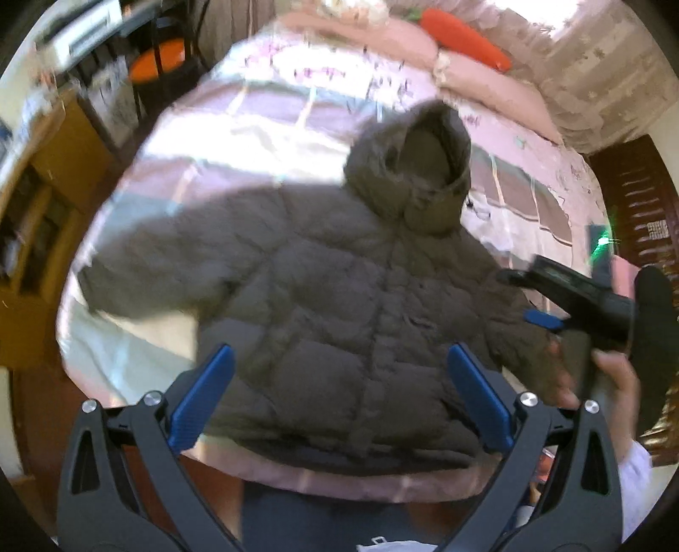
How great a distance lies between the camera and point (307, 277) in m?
0.484

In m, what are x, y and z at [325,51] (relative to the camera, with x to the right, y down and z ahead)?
(-0.051, -0.855, 0.743)

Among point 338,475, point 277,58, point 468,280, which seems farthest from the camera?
point 277,58

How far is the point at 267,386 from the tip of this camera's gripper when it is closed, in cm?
35.0

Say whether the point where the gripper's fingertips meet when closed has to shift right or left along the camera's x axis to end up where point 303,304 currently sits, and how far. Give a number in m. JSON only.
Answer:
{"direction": "left", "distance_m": 0.063}

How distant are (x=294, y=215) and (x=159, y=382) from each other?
17.65 inches

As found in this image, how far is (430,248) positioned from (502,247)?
25.4cm

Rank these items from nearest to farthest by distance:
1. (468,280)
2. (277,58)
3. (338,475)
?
(338,475) → (468,280) → (277,58)

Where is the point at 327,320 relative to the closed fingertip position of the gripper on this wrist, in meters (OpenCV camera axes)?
(-0.019, 0.052, 0.337)

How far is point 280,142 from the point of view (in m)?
0.579

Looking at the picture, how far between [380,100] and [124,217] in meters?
0.804

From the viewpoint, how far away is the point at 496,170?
0.686 meters

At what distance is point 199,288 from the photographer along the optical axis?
45.1 cm

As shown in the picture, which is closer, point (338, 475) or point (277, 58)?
point (338, 475)

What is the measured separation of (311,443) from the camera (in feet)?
1.340

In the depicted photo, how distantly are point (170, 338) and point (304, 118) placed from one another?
2.052 ft

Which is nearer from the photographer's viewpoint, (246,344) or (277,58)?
(246,344)

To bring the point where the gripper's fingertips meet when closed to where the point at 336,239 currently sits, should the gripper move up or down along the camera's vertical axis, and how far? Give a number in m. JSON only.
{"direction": "up", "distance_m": 0.099}

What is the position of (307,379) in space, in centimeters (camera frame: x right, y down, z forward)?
(-5.5, 18.8, 42.9)

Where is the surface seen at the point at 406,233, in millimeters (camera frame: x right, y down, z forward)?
(141, -80, 528)

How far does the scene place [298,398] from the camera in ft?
1.364

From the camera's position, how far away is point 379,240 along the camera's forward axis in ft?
1.706

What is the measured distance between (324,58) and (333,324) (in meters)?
0.917

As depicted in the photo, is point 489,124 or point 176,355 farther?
point 489,124

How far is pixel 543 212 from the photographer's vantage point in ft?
2.211

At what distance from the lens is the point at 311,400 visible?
1.372 ft

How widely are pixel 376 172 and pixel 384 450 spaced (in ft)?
1.812
